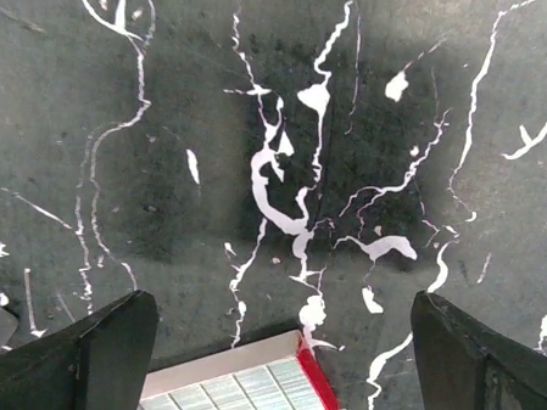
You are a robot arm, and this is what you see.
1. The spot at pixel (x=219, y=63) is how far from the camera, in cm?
13.8 centimetres.
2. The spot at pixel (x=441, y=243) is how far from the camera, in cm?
15.5 centimetres.
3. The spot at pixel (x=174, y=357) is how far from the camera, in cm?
18.5 centimetres.
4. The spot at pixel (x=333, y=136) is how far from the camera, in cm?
14.3 centimetres.
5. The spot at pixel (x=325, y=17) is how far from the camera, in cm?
13.0 centimetres.
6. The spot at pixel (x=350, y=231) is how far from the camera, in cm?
15.6 centimetres.
